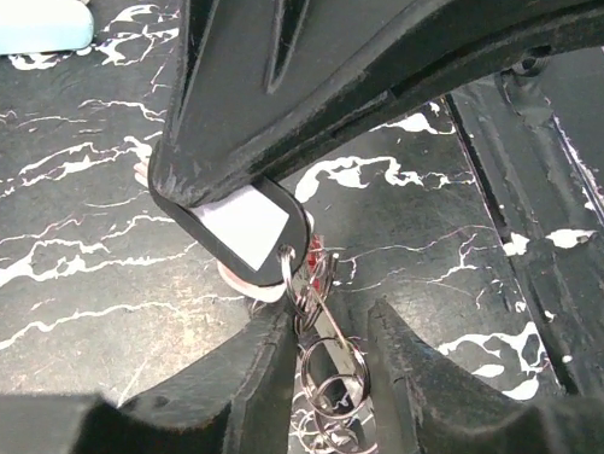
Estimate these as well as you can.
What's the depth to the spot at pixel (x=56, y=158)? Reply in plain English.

The spot at pixel (x=56, y=158) appears at a camera distance of 32.8 cm.

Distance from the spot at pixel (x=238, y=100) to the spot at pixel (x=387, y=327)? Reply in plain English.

The distance separating the spot at pixel (x=387, y=327) and the spot at pixel (x=238, y=100) is roughly 5.8 cm.

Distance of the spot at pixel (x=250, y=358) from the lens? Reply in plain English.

From where the picture was taken, the spot at pixel (x=250, y=358) is about 9.6 cm away.

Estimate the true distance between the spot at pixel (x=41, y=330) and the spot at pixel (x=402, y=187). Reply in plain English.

The spot at pixel (x=402, y=187) lies at a distance from the spot at pixel (x=41, y=330) of about 21.9 cm.

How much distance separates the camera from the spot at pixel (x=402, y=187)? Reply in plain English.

From the viewpoint of this photo, the spot at pixel (x=402, y=187) is 32.3 cm away.

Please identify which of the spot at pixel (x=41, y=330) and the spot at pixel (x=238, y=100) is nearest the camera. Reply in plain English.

Comparing how far the spot at pixel (x=41, y=330) and the spot at pixel (x=238, y=100) are from the camera, the nearer is the spot at pixel (x=238, y=100).

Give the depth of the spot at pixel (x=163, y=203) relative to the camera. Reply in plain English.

The spot at pixel (x=163, y=203) sits 12.8 cm from the camera.

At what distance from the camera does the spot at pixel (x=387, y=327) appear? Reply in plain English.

The estimated depth of the spot at pixel (x=387, y=327) from the camera is 11.4 cm.

